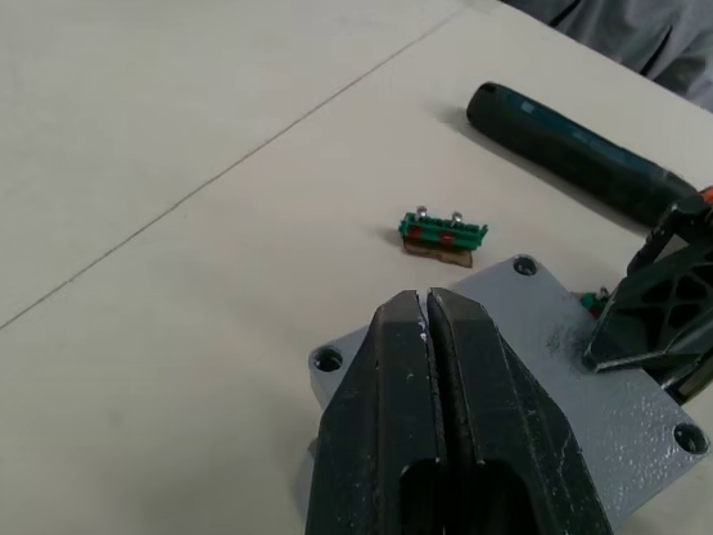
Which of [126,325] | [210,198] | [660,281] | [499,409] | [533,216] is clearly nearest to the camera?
[499,409]

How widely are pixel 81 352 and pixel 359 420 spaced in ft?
0.58

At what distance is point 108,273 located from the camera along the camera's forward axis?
226mm

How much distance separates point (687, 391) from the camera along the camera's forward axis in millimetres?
182

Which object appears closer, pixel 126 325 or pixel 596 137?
pixel 126 325

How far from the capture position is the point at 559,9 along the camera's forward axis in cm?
79.2

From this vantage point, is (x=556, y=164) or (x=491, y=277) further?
(x=556, y=164)

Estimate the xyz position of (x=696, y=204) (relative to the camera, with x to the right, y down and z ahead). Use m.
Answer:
(0.120, -0.022, 0.172)

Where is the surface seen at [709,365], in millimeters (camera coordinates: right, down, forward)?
(122, 34, 167)

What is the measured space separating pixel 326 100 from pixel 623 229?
0.759 feet

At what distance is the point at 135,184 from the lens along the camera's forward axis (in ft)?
0.87

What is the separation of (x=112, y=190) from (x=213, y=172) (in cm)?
5.3

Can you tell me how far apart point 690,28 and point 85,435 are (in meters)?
0.98

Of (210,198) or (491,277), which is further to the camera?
(210,198)

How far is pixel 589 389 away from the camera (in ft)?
0.42

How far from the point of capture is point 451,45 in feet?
1.57

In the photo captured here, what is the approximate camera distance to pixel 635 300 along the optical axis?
140 millimetres

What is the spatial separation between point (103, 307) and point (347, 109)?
217mm

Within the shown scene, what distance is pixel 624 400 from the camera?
12.7cm

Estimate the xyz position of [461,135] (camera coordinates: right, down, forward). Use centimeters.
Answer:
(7.9, -9.9, 37.5)

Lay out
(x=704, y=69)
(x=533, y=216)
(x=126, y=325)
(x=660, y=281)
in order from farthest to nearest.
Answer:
(x=704, y=69) → (x=533, y=216) → (x=126, y=325) → (x=660, y=281)

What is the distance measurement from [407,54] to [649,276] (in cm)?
35.2

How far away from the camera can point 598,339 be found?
13.3 centimetres
